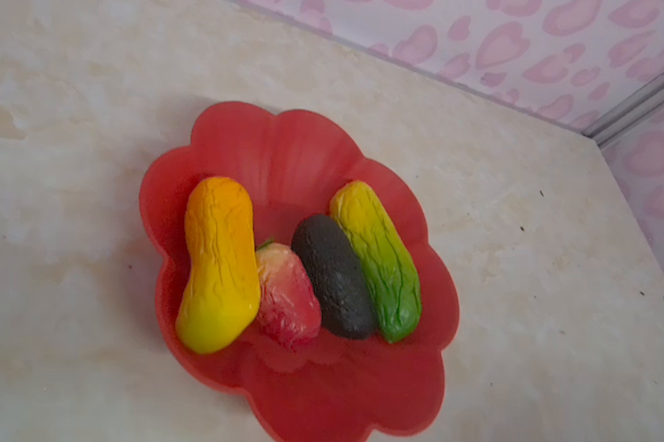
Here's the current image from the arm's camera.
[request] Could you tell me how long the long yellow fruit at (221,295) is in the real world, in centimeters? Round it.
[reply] Around 11cm, longest side.
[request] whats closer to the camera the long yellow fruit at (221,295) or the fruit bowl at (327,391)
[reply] the long yellow fruit
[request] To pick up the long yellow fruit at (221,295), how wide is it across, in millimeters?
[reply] Around 40mm, I'd say.
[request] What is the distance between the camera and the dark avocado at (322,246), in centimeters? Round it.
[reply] The depth is 35cm.
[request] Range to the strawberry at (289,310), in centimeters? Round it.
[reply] The camera is 32cm from the strawberry at (289,310).
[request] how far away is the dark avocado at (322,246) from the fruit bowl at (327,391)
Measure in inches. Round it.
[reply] Best guess: 4in.
